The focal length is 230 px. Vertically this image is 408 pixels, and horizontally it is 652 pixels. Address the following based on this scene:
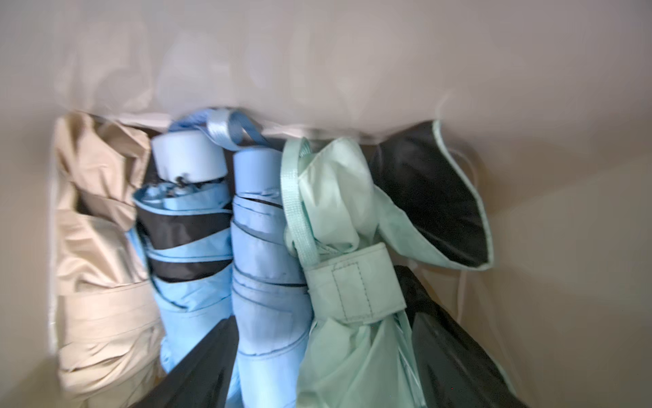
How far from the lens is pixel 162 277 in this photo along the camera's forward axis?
116mm

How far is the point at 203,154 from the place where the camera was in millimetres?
116

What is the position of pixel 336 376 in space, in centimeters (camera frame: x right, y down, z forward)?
(0.6, 6.8, 9.4)

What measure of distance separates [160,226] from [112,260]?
49mm

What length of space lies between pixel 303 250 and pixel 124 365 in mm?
136

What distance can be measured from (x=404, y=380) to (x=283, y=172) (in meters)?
0.101

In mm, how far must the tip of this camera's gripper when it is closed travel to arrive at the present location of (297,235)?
39

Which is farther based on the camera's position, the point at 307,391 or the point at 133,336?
the point at 133,336

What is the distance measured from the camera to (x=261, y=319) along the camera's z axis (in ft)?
0.388

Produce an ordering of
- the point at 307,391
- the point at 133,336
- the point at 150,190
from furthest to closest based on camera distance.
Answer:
the point at 133,336 > the point at 150,190 > the point at 307,391

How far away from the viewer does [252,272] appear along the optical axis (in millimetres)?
119

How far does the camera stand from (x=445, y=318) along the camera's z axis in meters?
0.111

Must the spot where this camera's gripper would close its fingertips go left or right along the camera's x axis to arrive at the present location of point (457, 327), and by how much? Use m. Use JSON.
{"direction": "right", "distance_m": 0.063}

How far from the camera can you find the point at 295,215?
0.106 metres

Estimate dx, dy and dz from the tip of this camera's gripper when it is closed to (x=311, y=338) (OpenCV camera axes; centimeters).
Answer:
(-0.6, 1.0, 1.1)

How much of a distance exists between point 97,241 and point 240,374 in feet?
0.344

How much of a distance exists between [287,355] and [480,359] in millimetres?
90

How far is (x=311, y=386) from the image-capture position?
0.303 feet

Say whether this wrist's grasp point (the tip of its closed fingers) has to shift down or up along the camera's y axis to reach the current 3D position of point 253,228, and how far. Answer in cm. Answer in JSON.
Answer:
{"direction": "up", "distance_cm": 3.6}

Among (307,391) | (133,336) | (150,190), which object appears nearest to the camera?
(307,391)

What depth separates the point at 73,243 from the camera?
12.7 centimetres

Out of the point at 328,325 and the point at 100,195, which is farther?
the point at 100,195

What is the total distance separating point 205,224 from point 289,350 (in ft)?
0.246

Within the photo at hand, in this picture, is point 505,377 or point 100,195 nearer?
point 505,377

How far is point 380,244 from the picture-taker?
0.365ft

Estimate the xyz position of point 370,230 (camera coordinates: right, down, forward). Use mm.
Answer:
(24, 14, 112)

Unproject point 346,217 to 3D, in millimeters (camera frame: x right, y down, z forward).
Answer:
(11, 8, 105)
